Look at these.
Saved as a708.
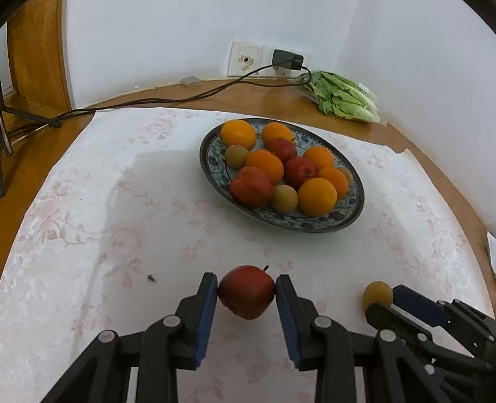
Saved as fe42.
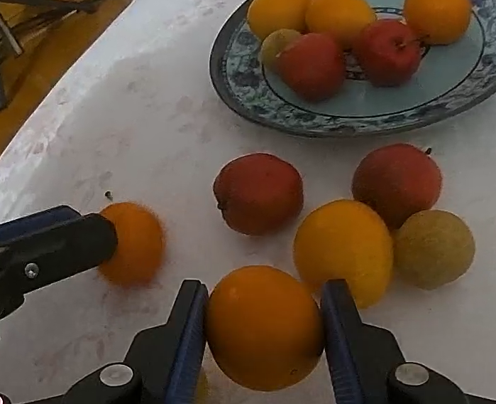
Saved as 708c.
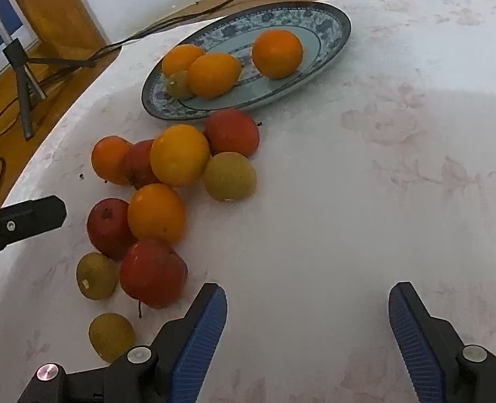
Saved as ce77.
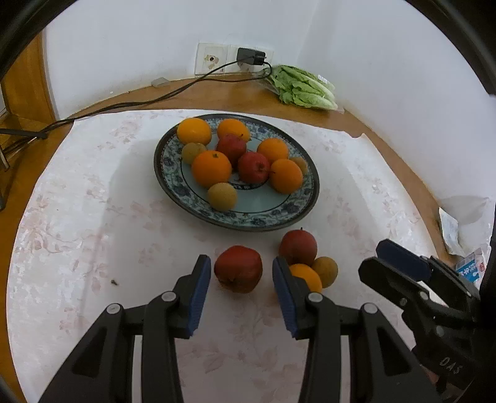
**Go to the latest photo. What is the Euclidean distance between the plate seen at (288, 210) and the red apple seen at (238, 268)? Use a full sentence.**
Measured point to point, the plate seen at (288, 210) and the red apple seen at (238, 268) are 83 millimetres apart.

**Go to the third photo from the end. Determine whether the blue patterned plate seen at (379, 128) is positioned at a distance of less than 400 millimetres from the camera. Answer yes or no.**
Yes

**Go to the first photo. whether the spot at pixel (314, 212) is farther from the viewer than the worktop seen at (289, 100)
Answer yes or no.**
No

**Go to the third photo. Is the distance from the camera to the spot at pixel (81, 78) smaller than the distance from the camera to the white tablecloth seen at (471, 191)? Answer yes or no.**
No

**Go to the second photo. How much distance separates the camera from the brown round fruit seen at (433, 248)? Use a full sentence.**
Seen from the camera, the brown round fruit seen at (433, 248) lies at a depth of 125 millimetres.

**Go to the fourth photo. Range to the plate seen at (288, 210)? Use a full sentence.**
The plate seen at (288, 210) sits 172 millimetres from the camera.

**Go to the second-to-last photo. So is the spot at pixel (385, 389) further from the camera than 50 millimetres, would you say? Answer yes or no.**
Yes

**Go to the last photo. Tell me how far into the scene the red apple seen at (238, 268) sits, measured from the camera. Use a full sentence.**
From where the picture was taken, the red apple seen at (238, 268) is about 115 millimetres away.

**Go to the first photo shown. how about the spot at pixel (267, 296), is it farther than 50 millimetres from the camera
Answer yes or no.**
Yes

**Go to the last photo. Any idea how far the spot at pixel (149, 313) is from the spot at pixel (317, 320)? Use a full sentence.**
The Euclidean distance from the spot at pixel (149, 313) to the spot at pixel (317, 320) measures 68 millimetres.

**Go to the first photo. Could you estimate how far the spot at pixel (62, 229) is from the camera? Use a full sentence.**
The depth of the spot at pixel (62, 229) is 133 millimetres.

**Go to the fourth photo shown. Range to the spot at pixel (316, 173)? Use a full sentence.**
The distance from the camera to the spot at pixel (316, 173) comes out to 200 millimetres.

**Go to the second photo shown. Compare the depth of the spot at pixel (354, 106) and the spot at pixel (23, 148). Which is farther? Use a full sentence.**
Comparing the spot at pixel (354, 106) with the spot at pixel (23, 148), the object at greater depth is the spot at pixel (23, 148).

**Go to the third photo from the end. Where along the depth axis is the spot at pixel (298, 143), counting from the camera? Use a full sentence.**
The range from the camera to the spot at pixel (298, 143) is 199 millimetres.

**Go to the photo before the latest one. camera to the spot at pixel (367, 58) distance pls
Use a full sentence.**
Measured from the camera, the spot at pixel (367, 58) is 212 millimetres away.

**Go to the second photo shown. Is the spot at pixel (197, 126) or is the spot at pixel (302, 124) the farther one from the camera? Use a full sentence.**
Comparing the spot at pixel (302, 124) and the spot at pixel (197, 126), the more distant object is the spot at pixel (197, 126).

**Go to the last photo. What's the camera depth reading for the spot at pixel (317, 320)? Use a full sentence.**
The spot at pixel (317, 320) lies at roughly 61 millimetres from the camera.

